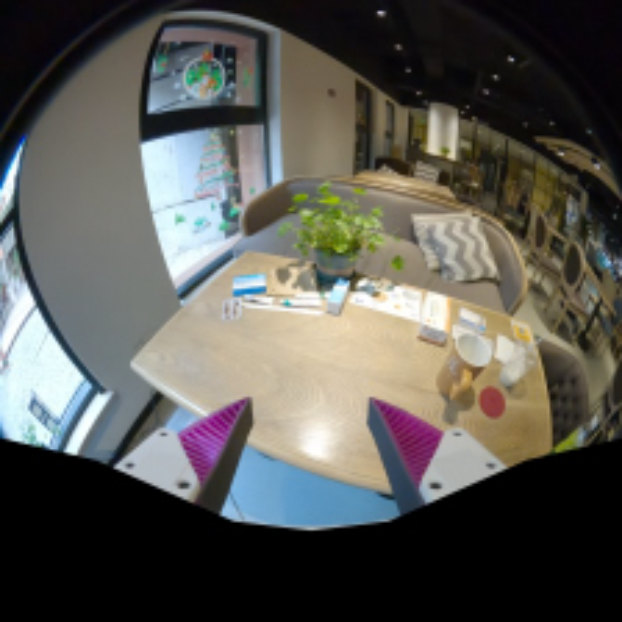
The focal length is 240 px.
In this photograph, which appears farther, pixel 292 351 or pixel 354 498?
pixel 354 498

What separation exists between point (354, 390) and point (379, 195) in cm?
141.8

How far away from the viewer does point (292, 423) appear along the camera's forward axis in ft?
1.420

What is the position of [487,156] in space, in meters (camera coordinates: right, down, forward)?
(4.277, -3.738, 3.723)

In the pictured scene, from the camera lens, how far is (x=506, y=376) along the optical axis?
1.485ft

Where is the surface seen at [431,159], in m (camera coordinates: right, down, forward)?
(2.373, -2.985, 3.689)

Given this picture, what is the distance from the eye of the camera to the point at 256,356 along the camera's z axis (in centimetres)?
55.5

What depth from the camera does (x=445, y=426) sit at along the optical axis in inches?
16.14

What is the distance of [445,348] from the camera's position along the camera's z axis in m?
0.570

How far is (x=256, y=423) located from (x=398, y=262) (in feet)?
1.974

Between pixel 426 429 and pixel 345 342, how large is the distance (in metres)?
0.491

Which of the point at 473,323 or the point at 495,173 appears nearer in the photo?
the point at 473,323

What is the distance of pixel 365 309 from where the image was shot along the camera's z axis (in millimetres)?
686

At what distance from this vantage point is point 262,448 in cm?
39.2

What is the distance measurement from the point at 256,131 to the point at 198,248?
40.74 inches

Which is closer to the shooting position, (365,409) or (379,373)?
(365,409)

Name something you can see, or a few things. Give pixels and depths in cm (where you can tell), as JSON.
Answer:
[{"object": "striped cushion", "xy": [459, 251], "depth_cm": 117.5}, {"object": "tall window", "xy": [201, 173]}, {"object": "pale wooden table", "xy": [312, 362], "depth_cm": 54.7}, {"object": "leafy green potted plant", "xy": [340, 229], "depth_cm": 64.9}, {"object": "white wall", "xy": [98, 209]}, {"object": "grey sofa", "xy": [417, 245], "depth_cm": 145.8}]

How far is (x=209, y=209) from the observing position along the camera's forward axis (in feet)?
4.532
